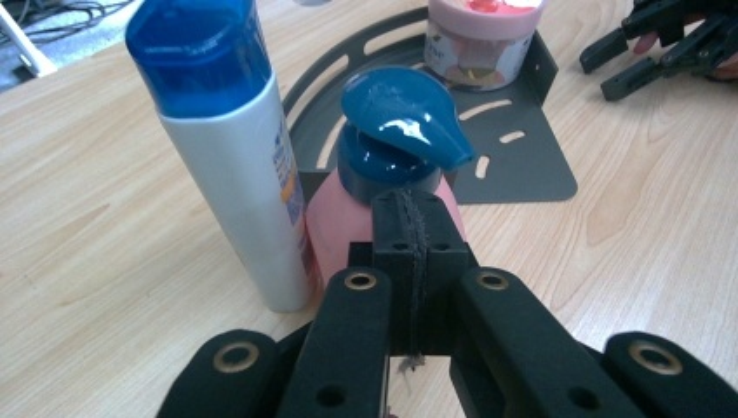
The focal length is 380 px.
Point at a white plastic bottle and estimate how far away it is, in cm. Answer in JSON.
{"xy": [194, 39], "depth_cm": 9.8}
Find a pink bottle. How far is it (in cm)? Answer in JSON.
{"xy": [402, 141], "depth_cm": 10.9}
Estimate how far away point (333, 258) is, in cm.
16.4
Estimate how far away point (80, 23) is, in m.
1.62
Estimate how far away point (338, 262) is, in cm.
16.2
